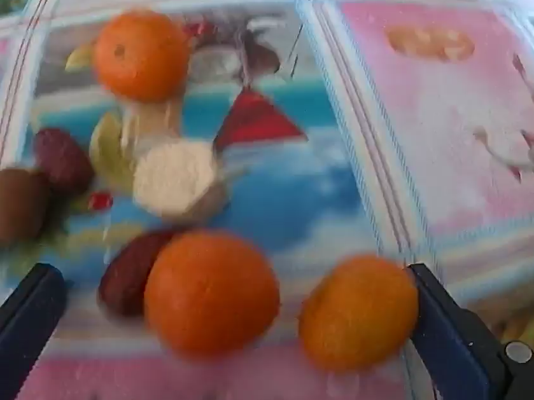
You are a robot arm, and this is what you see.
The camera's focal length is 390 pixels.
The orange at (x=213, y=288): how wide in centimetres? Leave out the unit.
3.3
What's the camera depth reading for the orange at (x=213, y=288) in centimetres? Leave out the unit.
8.6
